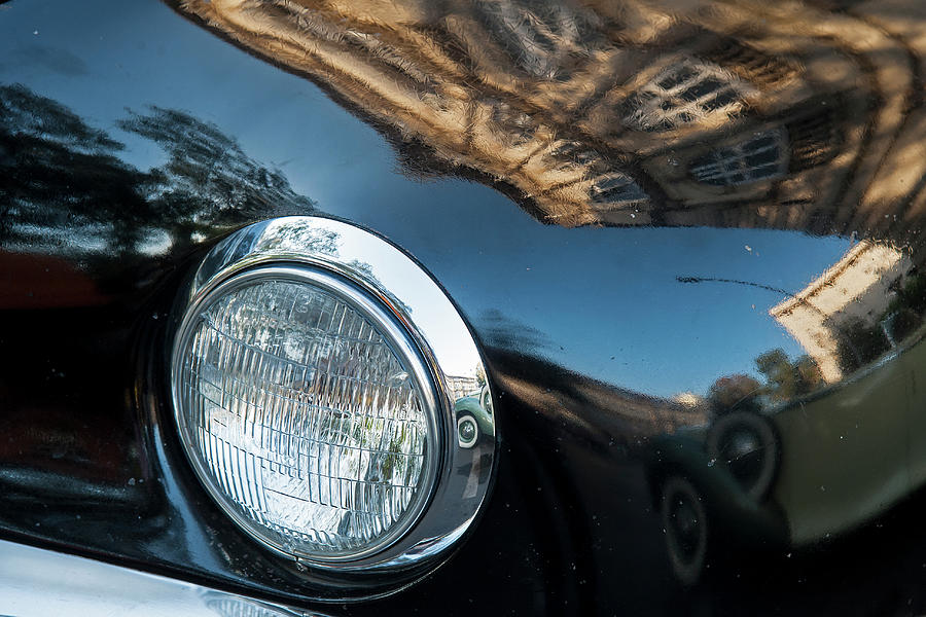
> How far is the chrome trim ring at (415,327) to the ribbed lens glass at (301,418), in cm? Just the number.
8.3
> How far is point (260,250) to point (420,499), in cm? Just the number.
16.0
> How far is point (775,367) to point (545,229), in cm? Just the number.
14.1
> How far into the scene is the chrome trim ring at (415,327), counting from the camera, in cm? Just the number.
72.6
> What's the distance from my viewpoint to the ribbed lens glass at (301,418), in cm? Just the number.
75.0
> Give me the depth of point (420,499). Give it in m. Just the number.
0.739
